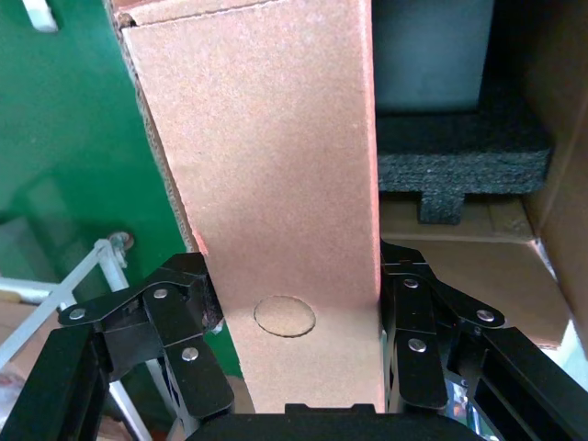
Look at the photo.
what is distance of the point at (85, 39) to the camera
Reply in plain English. Looks like 99 centimetres.
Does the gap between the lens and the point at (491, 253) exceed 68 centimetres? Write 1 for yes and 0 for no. 0
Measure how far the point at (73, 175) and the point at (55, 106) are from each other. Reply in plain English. I'd say 24 centimetres.
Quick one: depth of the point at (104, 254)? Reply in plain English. Close to 128 centimetres.
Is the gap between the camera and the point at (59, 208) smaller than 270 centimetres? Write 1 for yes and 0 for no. 1
